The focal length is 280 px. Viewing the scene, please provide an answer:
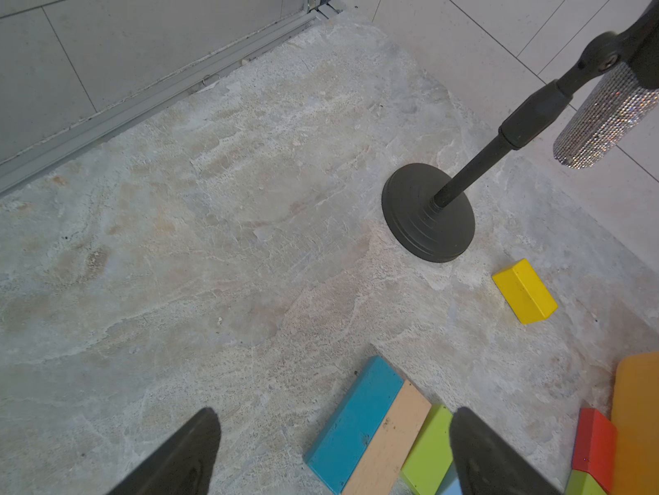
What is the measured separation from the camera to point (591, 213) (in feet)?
1.343

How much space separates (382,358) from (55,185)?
0.277 metres

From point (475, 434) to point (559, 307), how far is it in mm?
330

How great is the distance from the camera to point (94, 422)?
163 millimetres

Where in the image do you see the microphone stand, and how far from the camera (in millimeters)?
(428, 215), 283 millimeters

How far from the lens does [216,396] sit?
0.185 m

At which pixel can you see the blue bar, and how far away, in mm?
[357,411], 194 mm

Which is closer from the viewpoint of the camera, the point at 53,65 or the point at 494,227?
the point at 53,65

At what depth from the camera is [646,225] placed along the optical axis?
0.395 m

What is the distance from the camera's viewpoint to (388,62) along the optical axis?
1.298ft

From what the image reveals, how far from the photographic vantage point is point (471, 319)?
270 mm

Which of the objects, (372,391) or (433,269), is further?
(433,269)

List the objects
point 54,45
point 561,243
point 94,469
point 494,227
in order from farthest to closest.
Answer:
point 561,243
point 494,227
point 54,45
point 94,469

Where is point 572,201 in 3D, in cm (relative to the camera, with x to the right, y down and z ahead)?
(36.3, -6.4, 40.6)

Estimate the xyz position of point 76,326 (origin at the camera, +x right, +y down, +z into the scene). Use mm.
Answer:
(-161, 47, 178)

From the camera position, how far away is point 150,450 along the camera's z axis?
16.5 cm

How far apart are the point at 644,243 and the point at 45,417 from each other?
69.4 centimetres

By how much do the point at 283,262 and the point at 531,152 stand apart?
41.5 centimetres

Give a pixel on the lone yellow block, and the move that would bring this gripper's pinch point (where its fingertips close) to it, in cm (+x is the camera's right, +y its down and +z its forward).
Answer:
(526,291), offset (19.6, -1.2, 17.9)

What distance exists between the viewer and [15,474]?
0.145 m
